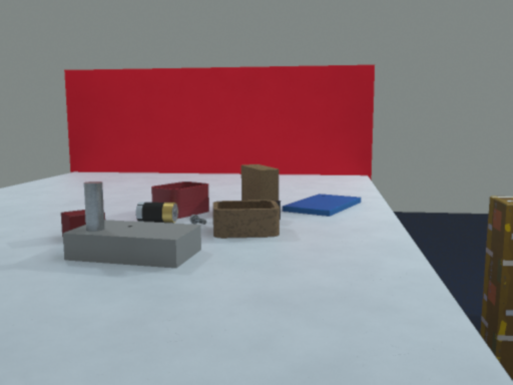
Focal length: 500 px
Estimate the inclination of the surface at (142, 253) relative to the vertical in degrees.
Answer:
0
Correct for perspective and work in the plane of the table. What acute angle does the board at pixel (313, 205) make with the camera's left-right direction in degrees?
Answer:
59
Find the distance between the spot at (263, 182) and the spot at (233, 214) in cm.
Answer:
18.2
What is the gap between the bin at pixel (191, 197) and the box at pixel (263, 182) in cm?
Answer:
7.5
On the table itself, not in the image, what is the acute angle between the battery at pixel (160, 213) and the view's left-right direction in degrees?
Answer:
9
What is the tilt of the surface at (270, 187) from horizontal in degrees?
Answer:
90
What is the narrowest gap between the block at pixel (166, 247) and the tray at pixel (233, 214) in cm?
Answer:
6.5
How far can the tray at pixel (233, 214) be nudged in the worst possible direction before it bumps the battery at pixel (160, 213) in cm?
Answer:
7.3
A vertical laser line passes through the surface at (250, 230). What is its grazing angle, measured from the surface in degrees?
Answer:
0
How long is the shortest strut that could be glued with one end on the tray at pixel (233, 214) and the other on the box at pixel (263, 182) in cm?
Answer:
8.9
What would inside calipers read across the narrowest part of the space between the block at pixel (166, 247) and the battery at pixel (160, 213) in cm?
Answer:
12.8
